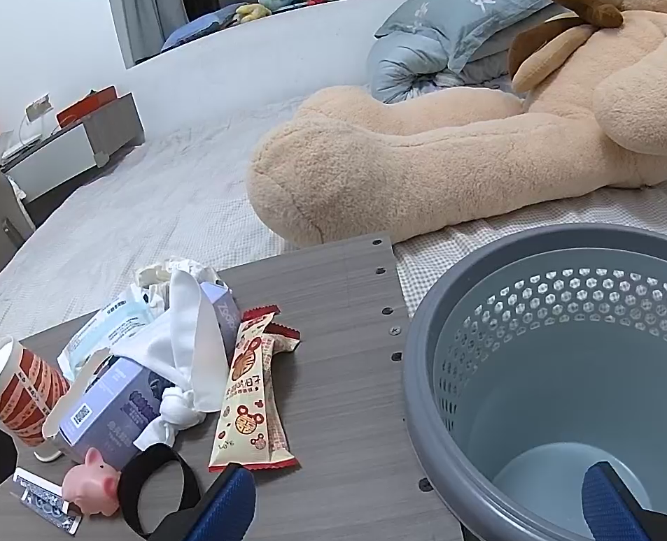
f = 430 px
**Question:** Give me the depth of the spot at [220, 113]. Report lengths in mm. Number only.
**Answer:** 1766

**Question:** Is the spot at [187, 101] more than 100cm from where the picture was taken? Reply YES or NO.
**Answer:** YES.

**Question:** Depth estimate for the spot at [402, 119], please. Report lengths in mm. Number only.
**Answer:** 748

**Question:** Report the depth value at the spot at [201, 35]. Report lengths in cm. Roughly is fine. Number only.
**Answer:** 162

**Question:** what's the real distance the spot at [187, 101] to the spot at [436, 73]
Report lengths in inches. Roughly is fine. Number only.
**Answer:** 44

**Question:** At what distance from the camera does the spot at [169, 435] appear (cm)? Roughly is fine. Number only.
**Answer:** 24

